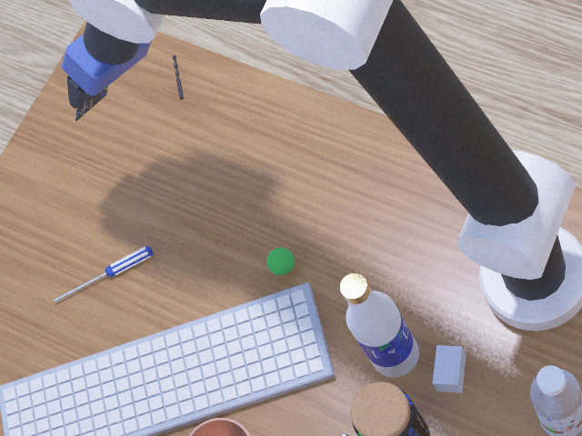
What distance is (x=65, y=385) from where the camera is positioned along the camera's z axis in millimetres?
1868

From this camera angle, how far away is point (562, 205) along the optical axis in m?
1.577

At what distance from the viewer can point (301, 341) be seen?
5.937 ft

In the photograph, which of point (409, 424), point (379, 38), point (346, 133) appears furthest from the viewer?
point (346, 133)

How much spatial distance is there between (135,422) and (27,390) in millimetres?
160

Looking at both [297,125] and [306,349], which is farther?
[297,125]

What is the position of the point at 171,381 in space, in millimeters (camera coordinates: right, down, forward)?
(-151, 206, 1831)

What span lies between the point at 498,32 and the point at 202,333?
1.047 metres

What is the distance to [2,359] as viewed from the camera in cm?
192.8

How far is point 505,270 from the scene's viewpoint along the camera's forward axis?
1.613 m

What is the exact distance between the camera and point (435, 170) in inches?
58.14

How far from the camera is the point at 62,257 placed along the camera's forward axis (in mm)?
1968

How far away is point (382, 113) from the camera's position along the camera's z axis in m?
2.631

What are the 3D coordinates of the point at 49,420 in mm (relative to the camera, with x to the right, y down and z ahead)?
(-309, 259, 1857)

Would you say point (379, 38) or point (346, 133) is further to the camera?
point (346, 133)

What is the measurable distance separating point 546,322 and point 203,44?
4.132 ft

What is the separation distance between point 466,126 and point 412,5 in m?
1.331
